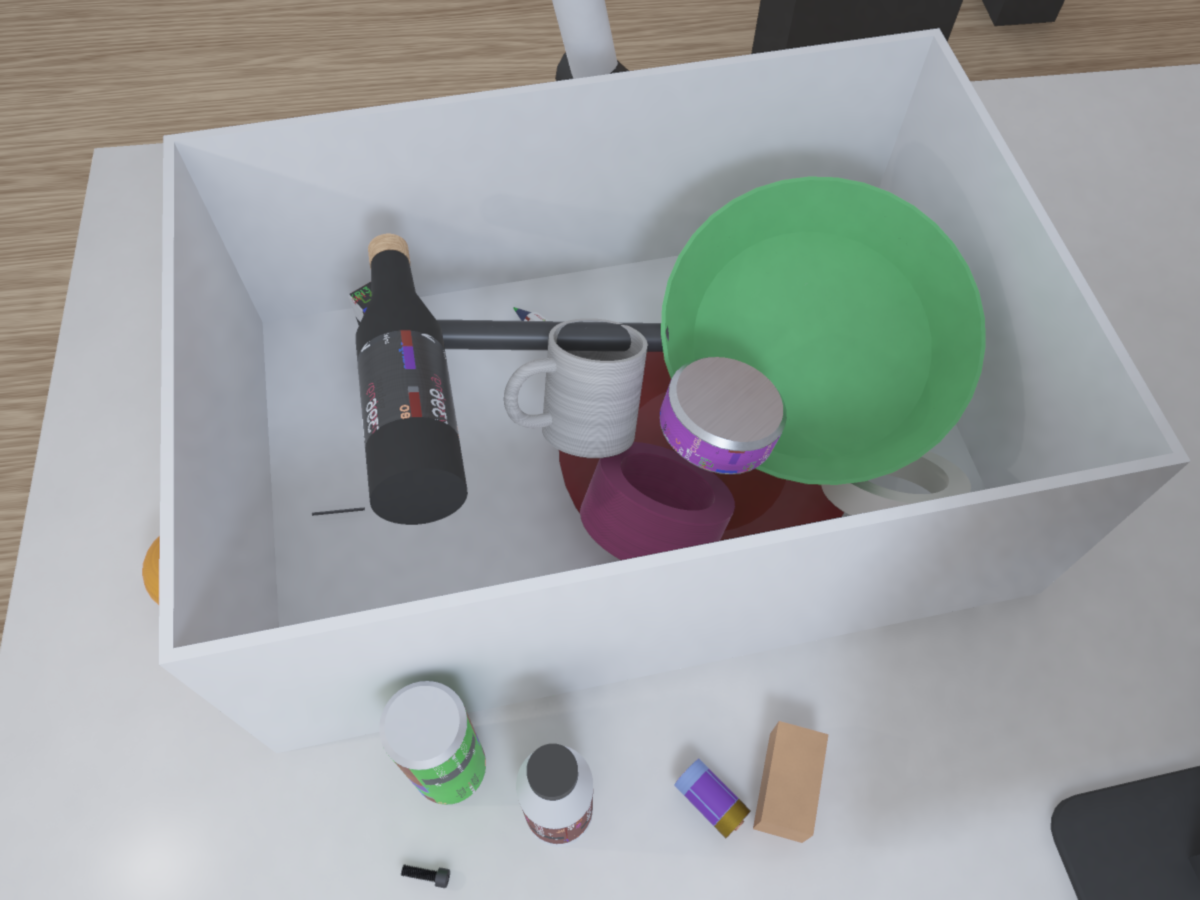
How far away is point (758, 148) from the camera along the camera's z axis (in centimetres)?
82.9

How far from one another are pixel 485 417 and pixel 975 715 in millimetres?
458

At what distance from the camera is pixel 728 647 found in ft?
2.341

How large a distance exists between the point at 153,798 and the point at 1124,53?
224.0cm

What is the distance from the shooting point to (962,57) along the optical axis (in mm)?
2023

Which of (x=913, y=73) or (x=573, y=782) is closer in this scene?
(x=573, y=782)

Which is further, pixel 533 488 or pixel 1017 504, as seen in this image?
pixel 533 488

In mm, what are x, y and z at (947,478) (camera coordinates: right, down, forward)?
(267, 22, 740)

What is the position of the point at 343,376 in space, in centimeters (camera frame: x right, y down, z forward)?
(-22.8, -6.5, 85.9)

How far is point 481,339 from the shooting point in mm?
699

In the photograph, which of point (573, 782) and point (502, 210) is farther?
point (502, 210)

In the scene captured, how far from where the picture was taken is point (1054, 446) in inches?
27.58

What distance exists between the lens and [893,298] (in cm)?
76.2

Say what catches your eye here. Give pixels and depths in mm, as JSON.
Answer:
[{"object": "battery", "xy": [712, 798], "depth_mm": 666}, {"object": "block", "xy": [791, 782], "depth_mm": 659}]

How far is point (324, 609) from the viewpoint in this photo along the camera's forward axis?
2.472ft

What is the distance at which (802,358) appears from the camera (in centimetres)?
75.5

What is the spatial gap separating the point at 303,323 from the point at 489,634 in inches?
17.13

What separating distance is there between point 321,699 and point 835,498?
1.289 ft
